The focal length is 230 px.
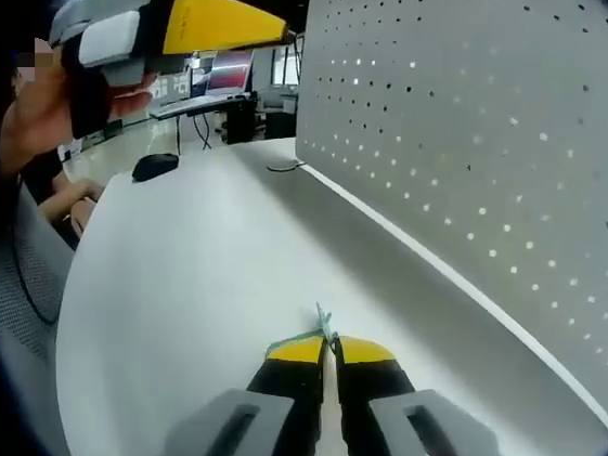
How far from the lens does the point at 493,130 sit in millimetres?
115

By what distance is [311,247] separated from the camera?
21.9cm

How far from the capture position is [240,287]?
175mm

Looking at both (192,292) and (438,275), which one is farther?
(438,275)

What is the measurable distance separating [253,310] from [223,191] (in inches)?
8.00

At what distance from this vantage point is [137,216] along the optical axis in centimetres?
25.2

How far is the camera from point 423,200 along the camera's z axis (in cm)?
19.6

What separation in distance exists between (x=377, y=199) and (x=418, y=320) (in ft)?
0.475

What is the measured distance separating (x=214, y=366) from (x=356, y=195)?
24.3 cm

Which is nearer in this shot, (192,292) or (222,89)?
(192,292)

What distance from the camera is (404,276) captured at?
0.188m

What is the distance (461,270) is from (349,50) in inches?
10.85

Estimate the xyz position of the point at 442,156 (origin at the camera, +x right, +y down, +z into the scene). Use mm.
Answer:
(118, -63, 164)

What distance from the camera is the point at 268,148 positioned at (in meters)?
0.477

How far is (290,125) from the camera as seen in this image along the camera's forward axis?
2400mm

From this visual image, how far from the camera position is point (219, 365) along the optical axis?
0.392 ft

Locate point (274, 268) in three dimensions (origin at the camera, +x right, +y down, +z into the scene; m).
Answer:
(-0.025, 0.034, 0.195)

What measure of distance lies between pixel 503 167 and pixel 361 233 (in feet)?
0.517

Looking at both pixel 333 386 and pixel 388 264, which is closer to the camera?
pixel 333 386

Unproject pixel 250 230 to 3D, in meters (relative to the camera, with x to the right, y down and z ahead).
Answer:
(-0.056, 0.002, 0.238)

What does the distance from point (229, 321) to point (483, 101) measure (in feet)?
0.821

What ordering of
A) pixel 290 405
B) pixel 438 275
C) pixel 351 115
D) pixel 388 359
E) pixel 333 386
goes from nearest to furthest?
pixel 290 405 < pixel 388 359 < pixel 333 386 < pixel 438 275 < pixel 351 115

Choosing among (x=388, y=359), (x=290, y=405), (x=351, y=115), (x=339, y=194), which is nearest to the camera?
(x=290, y=405)
